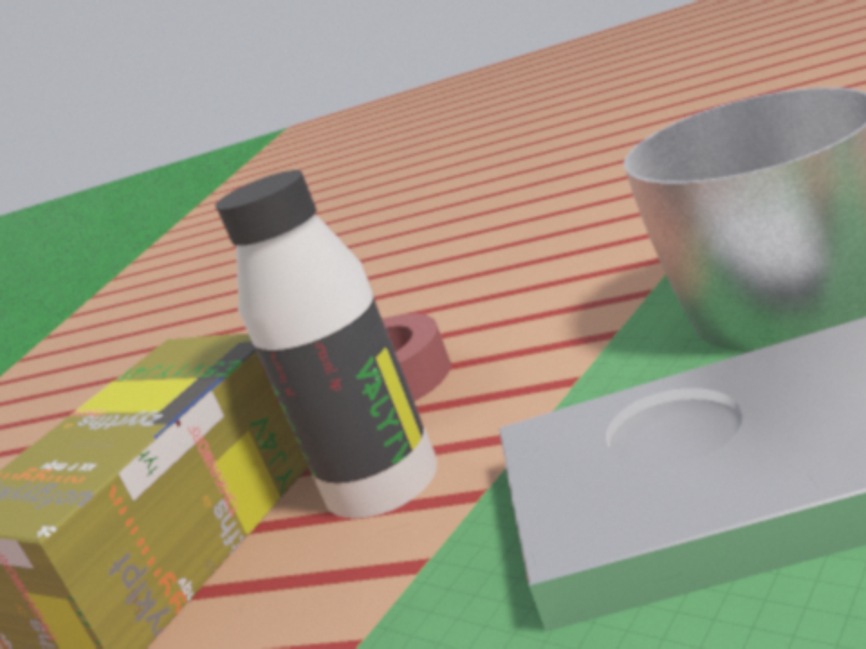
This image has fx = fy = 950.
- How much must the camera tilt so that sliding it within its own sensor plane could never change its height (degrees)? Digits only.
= 67
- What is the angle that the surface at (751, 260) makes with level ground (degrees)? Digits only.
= 82
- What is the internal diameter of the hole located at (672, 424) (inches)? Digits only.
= 1.6
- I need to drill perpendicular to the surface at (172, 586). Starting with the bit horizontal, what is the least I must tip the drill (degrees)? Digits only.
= 0
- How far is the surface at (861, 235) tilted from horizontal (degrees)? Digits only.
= 81
